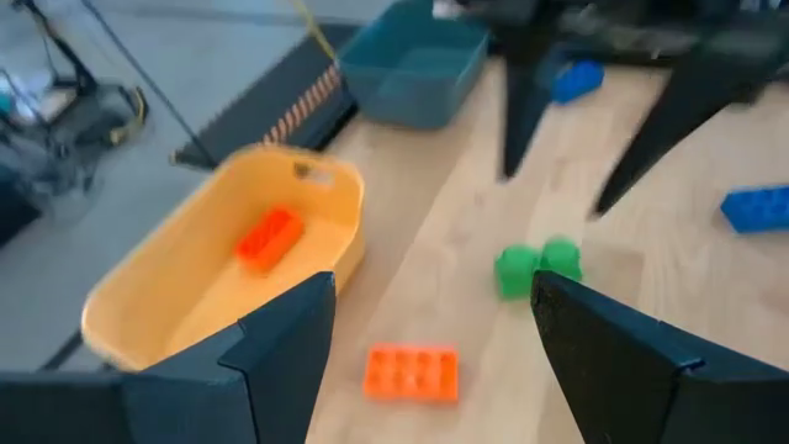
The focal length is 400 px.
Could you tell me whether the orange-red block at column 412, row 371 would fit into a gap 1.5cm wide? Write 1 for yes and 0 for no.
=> 0
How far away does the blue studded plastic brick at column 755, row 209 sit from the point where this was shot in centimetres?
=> 31.3cm
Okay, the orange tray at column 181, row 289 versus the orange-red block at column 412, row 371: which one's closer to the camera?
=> the orange-red block
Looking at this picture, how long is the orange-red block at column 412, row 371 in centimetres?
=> 6.3cm
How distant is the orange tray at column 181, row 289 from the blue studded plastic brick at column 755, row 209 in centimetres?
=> 47.6cm
